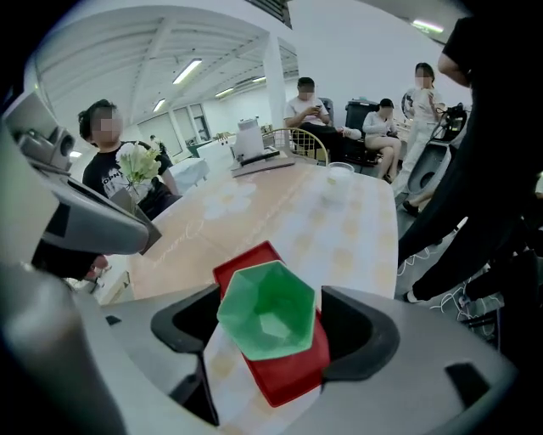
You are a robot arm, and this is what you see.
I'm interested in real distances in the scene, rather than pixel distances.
the spot at (361, 201) to the spot at (187, 182) dist	200 cm
the spot at (341, 137) vs the spot at (299, 165) closest	the spot at (299, 165)
estimated depth of the spot at (386, 245)	18 cm
